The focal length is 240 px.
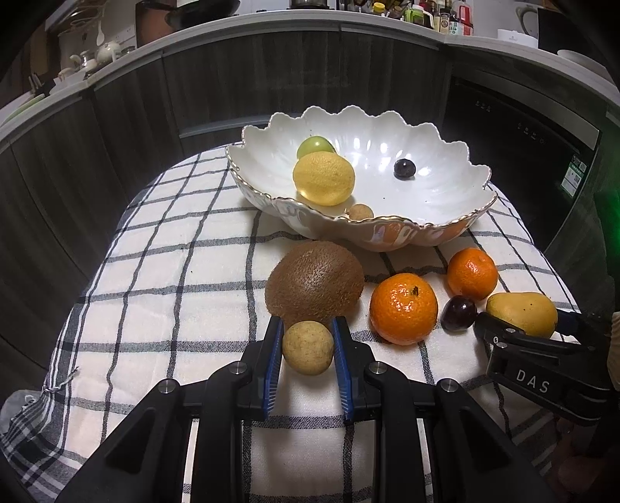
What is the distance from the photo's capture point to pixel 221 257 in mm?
205

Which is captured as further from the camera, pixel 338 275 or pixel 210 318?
pixel 210 318

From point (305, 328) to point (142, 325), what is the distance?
142 millimetres

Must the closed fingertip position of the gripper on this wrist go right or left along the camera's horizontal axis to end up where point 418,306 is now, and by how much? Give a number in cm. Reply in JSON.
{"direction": "right", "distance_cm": 6.7}

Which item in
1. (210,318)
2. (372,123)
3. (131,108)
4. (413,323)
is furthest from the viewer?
(131,108)

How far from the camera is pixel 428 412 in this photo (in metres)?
0.061

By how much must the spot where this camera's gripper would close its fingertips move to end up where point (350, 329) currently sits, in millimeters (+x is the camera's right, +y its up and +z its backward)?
(30, -11, -28)

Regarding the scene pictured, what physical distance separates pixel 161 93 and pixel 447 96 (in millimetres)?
1021

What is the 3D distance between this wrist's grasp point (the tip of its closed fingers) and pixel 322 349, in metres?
0.029

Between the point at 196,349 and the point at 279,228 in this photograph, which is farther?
the point at 279,228

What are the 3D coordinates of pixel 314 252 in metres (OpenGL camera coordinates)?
(0.004, 0.007, -0.143)

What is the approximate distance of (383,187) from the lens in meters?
0.265

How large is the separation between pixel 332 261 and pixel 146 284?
0.169 m

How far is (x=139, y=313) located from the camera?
6.40 inches

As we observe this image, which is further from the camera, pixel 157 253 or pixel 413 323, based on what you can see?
pixel 157 253

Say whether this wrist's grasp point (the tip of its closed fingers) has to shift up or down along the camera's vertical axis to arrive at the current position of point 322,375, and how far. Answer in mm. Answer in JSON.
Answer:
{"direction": "down", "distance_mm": 35}

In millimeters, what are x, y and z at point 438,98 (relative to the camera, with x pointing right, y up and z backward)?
(485, 611, -621)

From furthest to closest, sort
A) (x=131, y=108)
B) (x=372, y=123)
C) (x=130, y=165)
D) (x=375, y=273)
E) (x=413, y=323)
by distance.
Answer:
1. (x=130, y=165)
2. (x=131, y=108)
3. (x=372, y=123)
4. (x=375, y=273)
5. (x=413, y=323)

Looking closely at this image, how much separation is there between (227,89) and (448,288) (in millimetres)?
836

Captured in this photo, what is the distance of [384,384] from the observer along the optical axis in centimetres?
6.7

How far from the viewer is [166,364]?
137mm

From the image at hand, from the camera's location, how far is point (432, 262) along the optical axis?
198 millimetres

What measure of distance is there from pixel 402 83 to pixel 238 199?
30.07 inches

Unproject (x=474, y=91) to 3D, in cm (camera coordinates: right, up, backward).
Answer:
(51.2, 52.5, -44.3)

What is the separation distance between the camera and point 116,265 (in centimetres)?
19.8

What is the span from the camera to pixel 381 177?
281 mm

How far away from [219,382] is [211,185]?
287 mm
